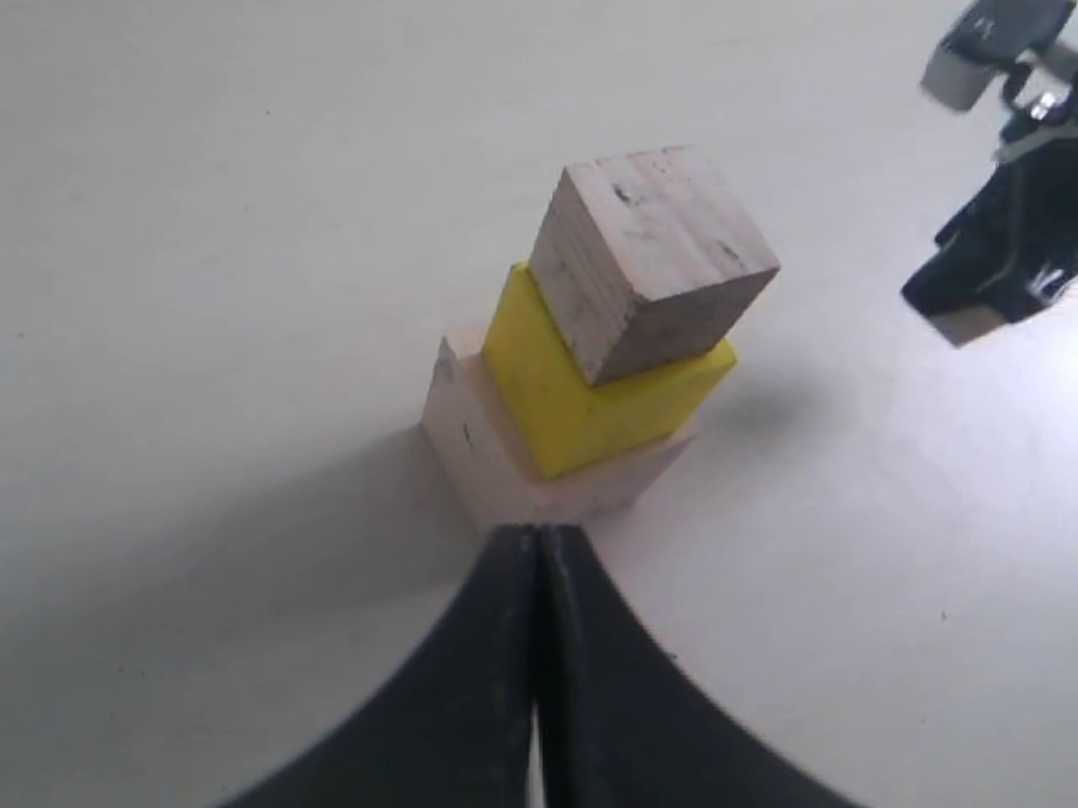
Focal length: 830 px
<question>Would the small pale wood cube at <649, 261> need a longer hook than the big pale wood cube at <474, 433> to pull it in to the camera?</question>
<answer>No</answer>
<question>If the arm must stay on the far side of the small pale wood cube at <649, 261> from the big pale wood cube at <474, 433>, which side of the small pale wood cube at <649, 261> should it be on, right or left?</question>
<answer>Right</answer>
<question>A person faces the camera. To push the big pale wood cube at <474, 433> toward the small pale wood cube at <649, 261>, which way should they slide it, their right or left?</question>
<answer>Left</answer>
